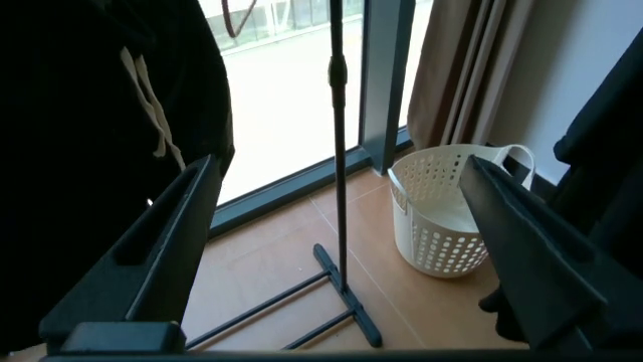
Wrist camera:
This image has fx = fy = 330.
### Using depth, how far is pixel <220, 342> from pixel <323, 151>? A rough figure will do.
852 millimetres.

### From the camera, how far is pixel <450, 326>? A rough figure will do.
1016 millimetres.

### What's the spatial distance between pixel <229, 207> and pixel <316, 28>? A rough figure will do.
748 millimetres.

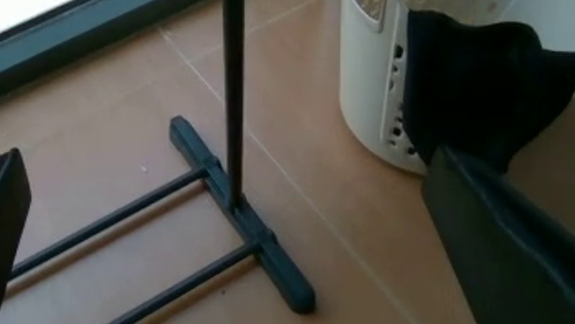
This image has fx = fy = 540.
### Using depth, how far is pixel <367, 273> from pixel <283, 192>? A rough figure will do.
186 millimetres.

### From the camera, how far is pixel <367, 273>? A rough figure will do.
840 millimetres.

### What's the spatial distance between pixel <179, 147> and pixel <60, 106>? A rough figure will do.
255 millimetres.

